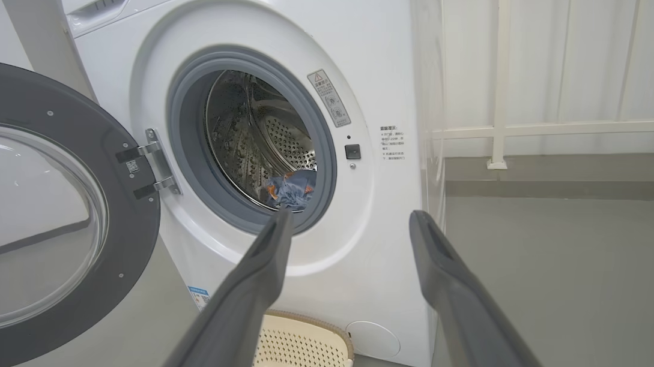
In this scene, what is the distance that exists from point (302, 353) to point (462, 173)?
972mm

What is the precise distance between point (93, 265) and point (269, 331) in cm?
34.9

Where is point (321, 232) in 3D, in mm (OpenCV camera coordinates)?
(-11, 88, 523)

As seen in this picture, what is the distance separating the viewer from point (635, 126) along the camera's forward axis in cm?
99.6

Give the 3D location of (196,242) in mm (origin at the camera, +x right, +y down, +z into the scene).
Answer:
(-284, 129, 649)

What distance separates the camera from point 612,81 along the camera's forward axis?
40.47 inches

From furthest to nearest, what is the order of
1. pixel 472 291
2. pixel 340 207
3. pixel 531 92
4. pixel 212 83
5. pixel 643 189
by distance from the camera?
pixel 531 92 > pixel 643 189 > pixel 212 83 > pixel 340 207 > pixel 472 291

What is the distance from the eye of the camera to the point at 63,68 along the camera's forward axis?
153.7cm

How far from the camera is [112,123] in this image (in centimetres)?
52.9

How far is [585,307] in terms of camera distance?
617 mm

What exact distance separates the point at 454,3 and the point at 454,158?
0.651m

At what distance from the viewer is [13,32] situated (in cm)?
131.9

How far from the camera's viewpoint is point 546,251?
806mm

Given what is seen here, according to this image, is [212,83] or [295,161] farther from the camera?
[295,161]

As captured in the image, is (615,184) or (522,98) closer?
(615,184)

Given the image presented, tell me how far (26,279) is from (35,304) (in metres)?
0.046

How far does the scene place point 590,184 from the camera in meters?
0.981

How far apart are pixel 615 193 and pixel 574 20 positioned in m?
0.637

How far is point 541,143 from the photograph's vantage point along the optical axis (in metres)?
1.231

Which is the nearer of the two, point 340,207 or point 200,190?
point 340,207

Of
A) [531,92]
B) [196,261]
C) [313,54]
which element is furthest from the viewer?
[531,92]

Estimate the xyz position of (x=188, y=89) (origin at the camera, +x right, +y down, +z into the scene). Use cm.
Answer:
(-23.1, -15.8, 50.6)

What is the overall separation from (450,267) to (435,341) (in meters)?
0.641
